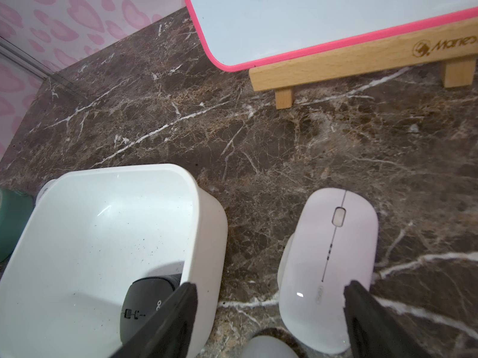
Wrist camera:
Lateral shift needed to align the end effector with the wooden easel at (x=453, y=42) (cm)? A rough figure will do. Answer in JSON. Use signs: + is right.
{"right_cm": 12}
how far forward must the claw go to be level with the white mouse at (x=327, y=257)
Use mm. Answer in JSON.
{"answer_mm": 40}
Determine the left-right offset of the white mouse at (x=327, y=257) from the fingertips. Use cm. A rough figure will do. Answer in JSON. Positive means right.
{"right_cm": 4}
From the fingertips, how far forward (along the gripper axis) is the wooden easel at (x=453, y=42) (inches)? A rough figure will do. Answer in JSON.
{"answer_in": 4}
